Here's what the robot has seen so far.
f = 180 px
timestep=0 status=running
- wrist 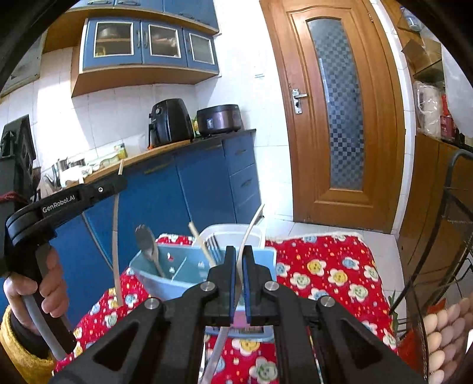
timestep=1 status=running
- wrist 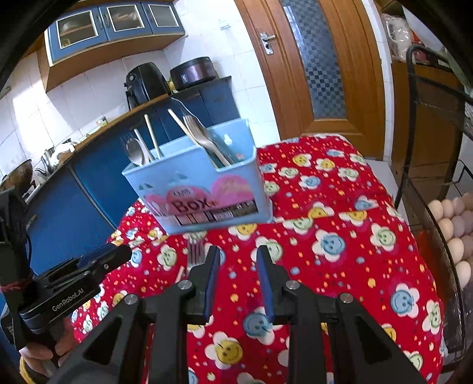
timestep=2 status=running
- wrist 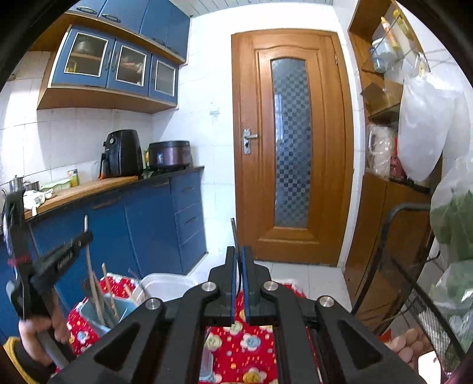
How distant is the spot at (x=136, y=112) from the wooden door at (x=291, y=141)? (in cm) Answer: Looks like 127.3cm.
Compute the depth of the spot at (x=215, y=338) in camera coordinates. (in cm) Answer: Depth: 28.3cm.
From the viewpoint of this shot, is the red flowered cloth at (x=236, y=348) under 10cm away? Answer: no
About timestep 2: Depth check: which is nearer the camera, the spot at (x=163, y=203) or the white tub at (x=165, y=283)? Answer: The white tub at (x=165, y=283) is closer to the camera.
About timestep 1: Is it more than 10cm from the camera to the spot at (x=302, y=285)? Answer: no
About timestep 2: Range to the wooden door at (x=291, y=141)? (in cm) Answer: 115.9cm, roughly.
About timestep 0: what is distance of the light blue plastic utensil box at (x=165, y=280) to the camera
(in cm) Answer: About 18.2cm.
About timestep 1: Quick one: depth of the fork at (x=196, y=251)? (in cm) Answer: Maybe 24.1cm.
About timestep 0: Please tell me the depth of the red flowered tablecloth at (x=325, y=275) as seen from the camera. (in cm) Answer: 30.0cm or so.
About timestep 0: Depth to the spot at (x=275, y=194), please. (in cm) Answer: Approximately 150.1cm.
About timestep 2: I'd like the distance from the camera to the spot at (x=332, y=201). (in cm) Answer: Its depth is about 118.3cm.
